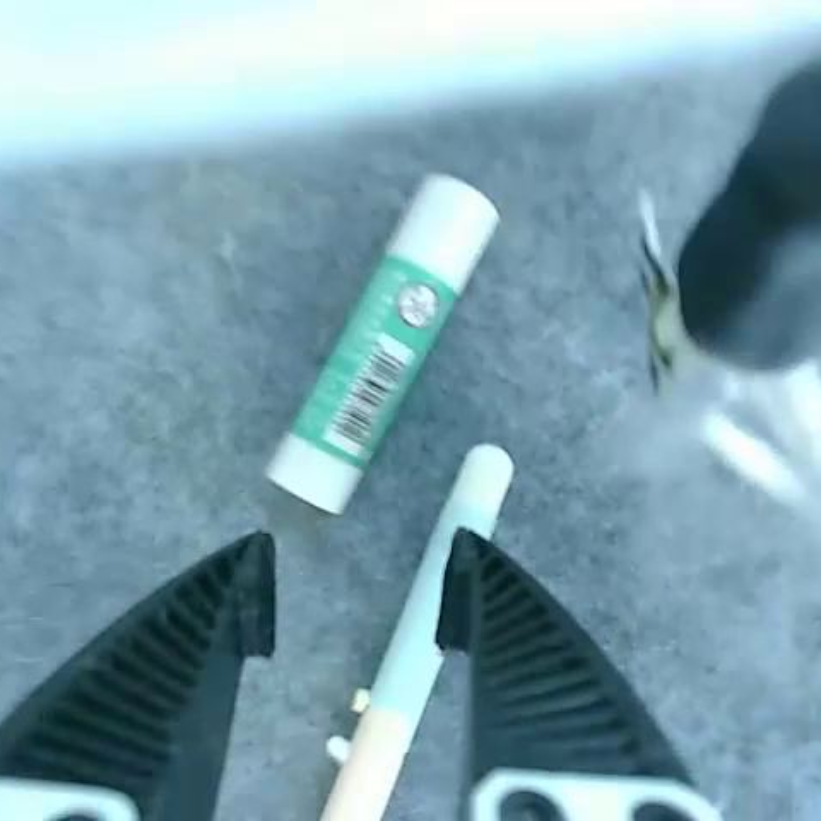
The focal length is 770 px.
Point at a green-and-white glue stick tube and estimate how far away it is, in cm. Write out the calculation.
Position in the image: (447, 226)
Endpoints: (301, 496), (469, 187)
Span in the image = sqrt((469 - 301)**2 + (496 - 187)**2) = 352 px
Real span ~ 8.3 cm
Distance from the camera = focal length * real span / span in the image = 770 * 8.3 / 352 = 18.2 cm
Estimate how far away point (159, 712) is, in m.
0.089
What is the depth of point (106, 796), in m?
0.075
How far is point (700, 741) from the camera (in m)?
0.160
